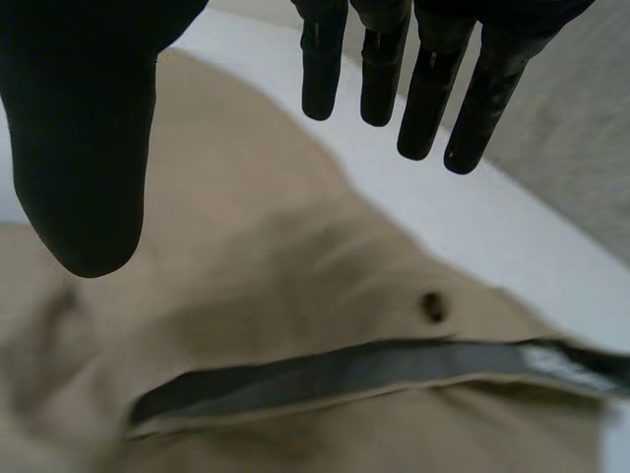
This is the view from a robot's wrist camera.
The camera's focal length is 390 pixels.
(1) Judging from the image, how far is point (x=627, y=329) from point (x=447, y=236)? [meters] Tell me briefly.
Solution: 0.225m or so.
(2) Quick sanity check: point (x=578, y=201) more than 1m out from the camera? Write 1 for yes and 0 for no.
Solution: 0
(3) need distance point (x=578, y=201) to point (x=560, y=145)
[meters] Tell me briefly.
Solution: I get 0.094m.
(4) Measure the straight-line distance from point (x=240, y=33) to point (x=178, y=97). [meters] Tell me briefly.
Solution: Around 0.361m, point to point.
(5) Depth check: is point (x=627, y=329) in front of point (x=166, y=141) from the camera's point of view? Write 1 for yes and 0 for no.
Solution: 0
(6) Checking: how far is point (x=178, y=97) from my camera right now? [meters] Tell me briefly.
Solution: 0.428m from the camera.
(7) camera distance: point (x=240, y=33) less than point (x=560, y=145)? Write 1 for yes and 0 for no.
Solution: 0
